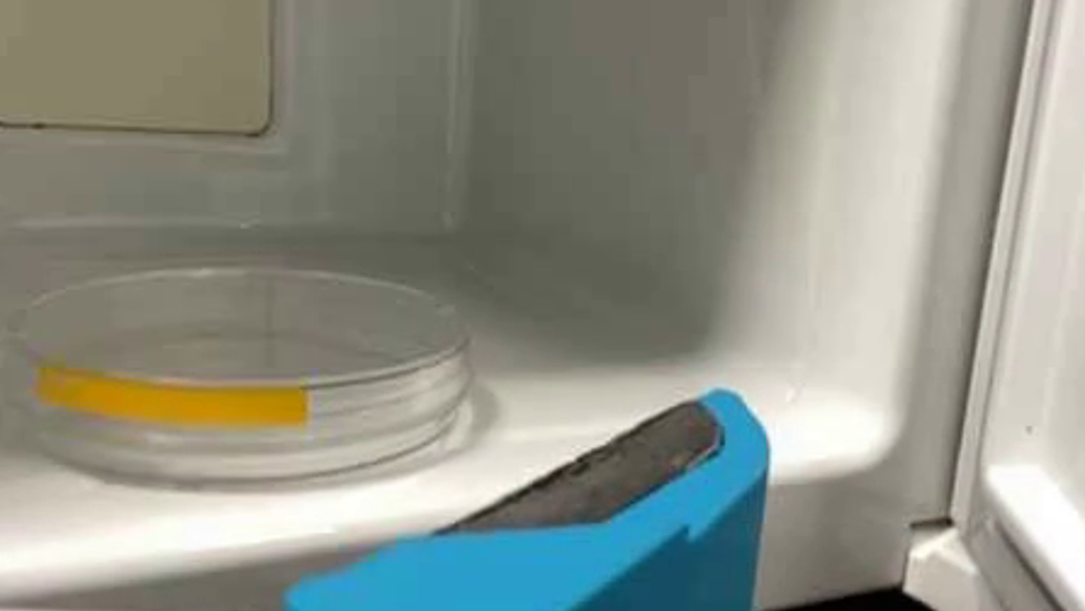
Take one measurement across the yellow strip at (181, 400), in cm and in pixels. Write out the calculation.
Physical span ≈ 4.9 cm
Edges: (37, 388), (308, 412)
Apparent span = sqrt((308 - 37)^2 + (412 - 388)^2) = 272 px
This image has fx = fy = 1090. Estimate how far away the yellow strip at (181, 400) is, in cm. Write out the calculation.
Depth = focal length * physical span / apparent span = 1090 * 4.9 / 272 = 19.6 cm
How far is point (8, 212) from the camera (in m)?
0.394
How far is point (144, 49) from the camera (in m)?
0.398
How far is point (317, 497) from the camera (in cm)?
18.7
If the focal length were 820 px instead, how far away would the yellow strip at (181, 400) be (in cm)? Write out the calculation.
Depth = focal length * physical span / apparent span = 820 * 4.9 / 272 = 14.8 cm
